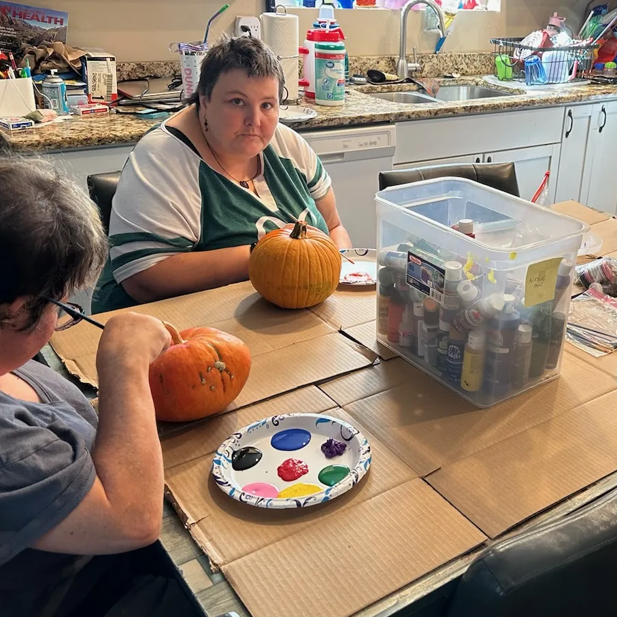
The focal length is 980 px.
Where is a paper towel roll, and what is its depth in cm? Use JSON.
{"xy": [284, 45], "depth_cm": 328.9}
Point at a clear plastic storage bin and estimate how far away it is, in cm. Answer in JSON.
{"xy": [473, 285], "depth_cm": 153.6}
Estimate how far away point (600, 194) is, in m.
4.32
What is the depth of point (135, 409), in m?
1.31
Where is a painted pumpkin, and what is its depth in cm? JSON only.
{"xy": [198, 373], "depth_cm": 145.4}
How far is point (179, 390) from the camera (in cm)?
144.8
